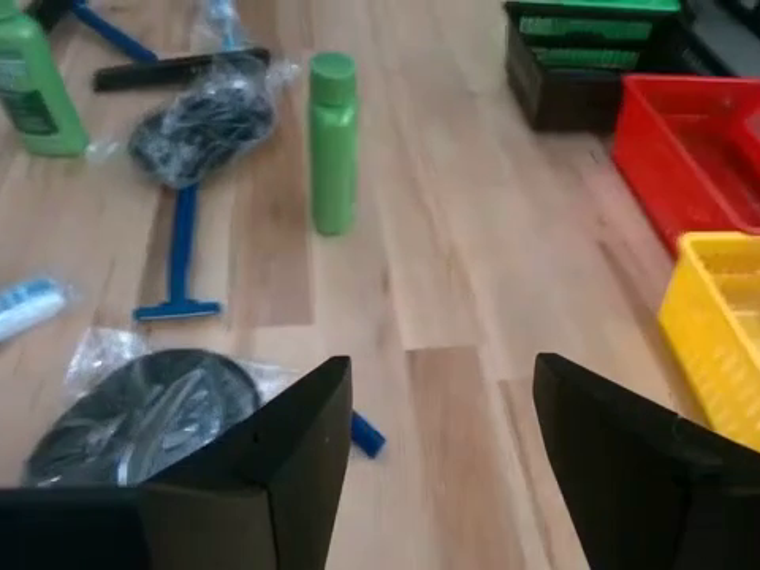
In the photo, the disc appears, relative to the upright bottle, more to the left.
the on-screen vertical direction for getting the upright bottle to the disc is down
